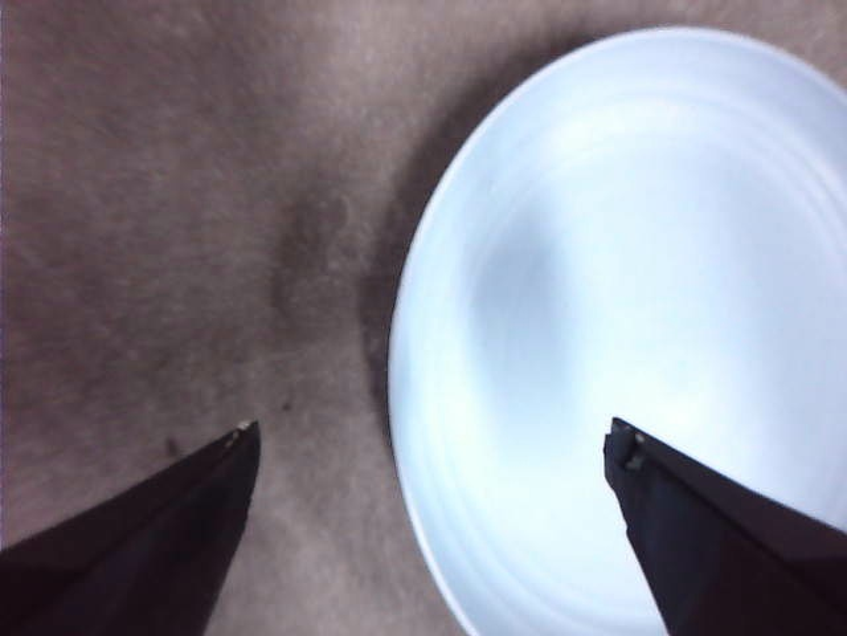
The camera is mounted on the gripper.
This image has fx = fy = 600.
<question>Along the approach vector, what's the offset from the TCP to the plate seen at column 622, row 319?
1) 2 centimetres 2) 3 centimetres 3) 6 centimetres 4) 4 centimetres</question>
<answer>3</answer>
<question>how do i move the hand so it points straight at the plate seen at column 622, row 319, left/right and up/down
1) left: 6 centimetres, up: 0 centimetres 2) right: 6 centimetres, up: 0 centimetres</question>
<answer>2</answer>
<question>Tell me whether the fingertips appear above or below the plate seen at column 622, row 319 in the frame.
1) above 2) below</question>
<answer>2</answer>
